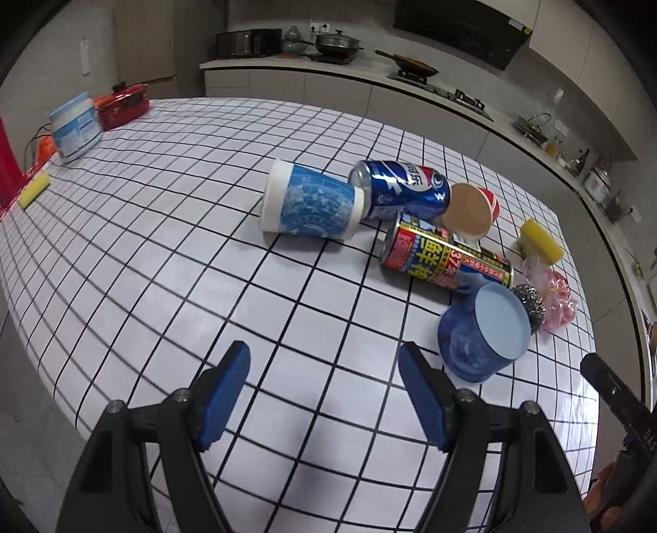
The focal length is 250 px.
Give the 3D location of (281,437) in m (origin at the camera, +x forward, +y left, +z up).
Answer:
(0.149, 0.027, -0.109)

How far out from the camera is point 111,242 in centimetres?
21.9

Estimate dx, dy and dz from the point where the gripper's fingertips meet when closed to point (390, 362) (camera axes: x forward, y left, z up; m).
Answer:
(0.057, -0.056, -0.031)

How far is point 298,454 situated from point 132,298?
0.648 feet

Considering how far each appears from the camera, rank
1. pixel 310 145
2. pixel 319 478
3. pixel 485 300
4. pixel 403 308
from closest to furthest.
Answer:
pixel 319 478, pixel 485 300, pixel 403 308, pixel 310 145

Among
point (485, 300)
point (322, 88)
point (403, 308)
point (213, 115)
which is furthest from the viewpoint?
point (322, 88)

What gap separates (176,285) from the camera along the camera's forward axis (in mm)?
202

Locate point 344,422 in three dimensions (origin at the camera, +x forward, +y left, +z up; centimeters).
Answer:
(15.9, -1.7, -10.2)

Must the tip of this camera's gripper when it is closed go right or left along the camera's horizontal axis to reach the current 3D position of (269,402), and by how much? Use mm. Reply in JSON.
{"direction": "left", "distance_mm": 37}

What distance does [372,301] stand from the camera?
21.7 cm

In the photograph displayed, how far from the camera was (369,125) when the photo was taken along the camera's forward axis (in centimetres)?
43.9

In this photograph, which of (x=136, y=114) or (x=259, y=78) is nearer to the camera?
(x=136, y=114)

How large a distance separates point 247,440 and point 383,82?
1676 mm

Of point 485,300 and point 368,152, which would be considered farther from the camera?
point 368,152

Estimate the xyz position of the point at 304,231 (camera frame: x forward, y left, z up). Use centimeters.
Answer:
(22.5, 1.5, 4.4)

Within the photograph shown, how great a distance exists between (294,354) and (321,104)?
169.5 centimetres

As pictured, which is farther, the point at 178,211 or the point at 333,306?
the point at 178,211

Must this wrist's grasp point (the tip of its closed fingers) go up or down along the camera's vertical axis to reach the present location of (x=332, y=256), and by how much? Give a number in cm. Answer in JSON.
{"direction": "up", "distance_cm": 5.8}

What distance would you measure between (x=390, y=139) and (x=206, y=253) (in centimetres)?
39.2

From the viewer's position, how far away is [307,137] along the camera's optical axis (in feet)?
1.226

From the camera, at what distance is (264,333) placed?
0.190 meters

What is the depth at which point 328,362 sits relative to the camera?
0.184 meters

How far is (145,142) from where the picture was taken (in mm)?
351

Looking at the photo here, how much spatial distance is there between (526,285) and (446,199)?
13.0 centimetres

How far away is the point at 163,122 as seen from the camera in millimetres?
405

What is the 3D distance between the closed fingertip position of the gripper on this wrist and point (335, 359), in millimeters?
62

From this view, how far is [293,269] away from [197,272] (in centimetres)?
9.1
